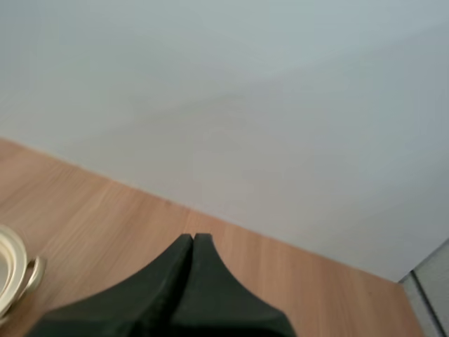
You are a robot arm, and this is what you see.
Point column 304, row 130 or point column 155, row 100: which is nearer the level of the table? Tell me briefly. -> Point column 155, row 100 is lower.
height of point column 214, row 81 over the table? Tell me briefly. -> Its height is 27.4 cm.
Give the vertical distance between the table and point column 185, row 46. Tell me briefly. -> Its height is 30.9 cm.
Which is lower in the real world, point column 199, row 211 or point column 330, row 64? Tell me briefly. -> Point column 199, row 211 is lower.
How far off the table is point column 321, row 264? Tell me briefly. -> It's 0.0 cm up.
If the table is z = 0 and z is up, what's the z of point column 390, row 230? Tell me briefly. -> It's 12.2 cm up.
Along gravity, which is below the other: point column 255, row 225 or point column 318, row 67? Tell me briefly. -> It's point column 255, row 225.
